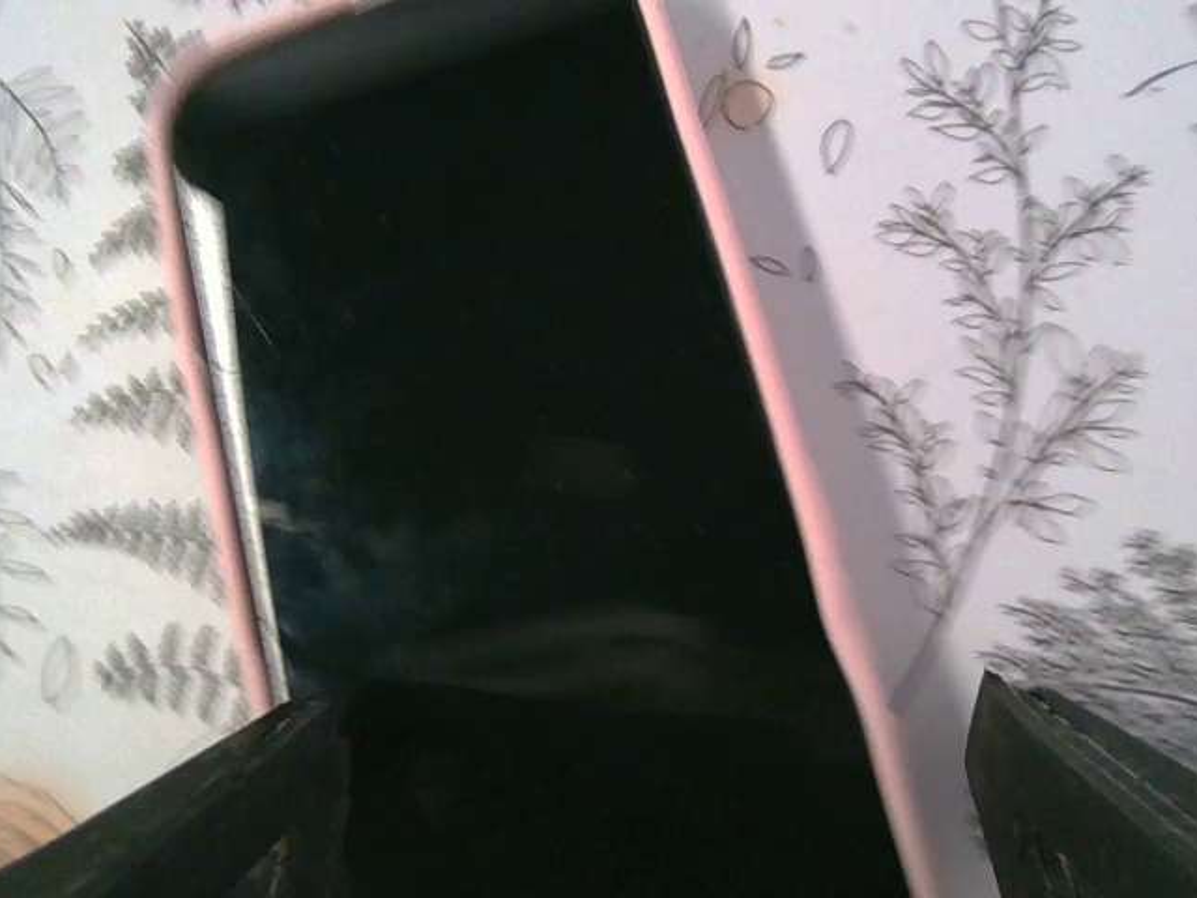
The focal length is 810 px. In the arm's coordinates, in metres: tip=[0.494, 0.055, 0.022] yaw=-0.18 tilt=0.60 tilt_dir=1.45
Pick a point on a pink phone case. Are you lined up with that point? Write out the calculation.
Pink phone case: at (900, 786)
Where the gripper would land if it went straight down: (678, 730)
Offset right in the picture ≈ 0.028 m
Offset up in the picture ≈ -0.007 m
Picture right, in the arm's axes = (cos(yaw), sin(yaw)) = (cos(-0.18), sin(-0.18)) = (0.984, -0.179)
Picture up, in the arm's axes = (-sin(yaw), cos(yaw)) = (0.179, 0.984)
Move = offset right × picture right + offset up × picture up = 0.028 × (0.984, -0.179) + (-0.007) × (0.179, 0.984) = (0.026, -0.012) m
Target = tip + move = (0.494, 0.055) + (0.026, -0.012) = (0.520, 0.043) m
Length of the move = √(0.026² + (-0.012)²) = 0.029 m
Lined up (within 0.02 m)? 0.029 ≥ 0.02, so no
